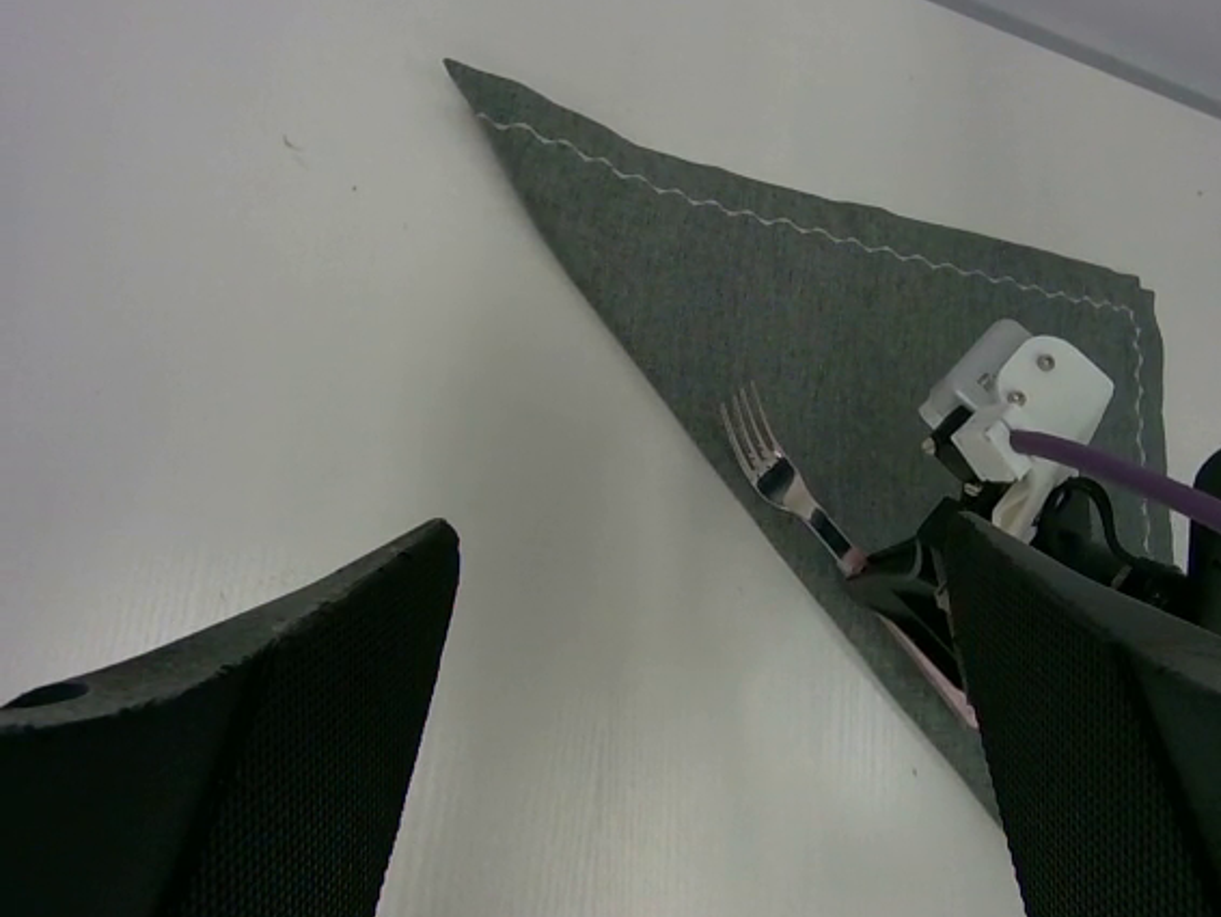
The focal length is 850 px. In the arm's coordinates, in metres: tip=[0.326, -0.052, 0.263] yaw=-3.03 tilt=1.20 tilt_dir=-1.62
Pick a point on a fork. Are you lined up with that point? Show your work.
Fork: at (764, 462)
Going straight down, the gripper lands at: (481, 612)
Offset right in the image ≈ 0.140 m
Offset up in the image ≈ 0.080 m
Image right, in the arm's axes = (cos(yaw), sin(yaw)) = (cos(-3.03), sin(-3.03)) = (-0.994, -0.111)
Image up, in the arm's axes = (-sin(yaw), cos(yaw)) = (0.111, -0.994)
Move = offset right * image right + offset up * image up = 0.140 * (-0.994, -0.111) + 0.080 * (0.111, -0.994) = (-0.130, -0.095) m
New position = tip + move = (0.326, -0.052) + (-0.130, -0.095) = (0.196, -0.147) m
Length of the move = sqrt((-0.130)^2 + (-0.095)^2) = 0.161 m
Lined up (within 0.02 m)? 0.161 >= 0.02, so no
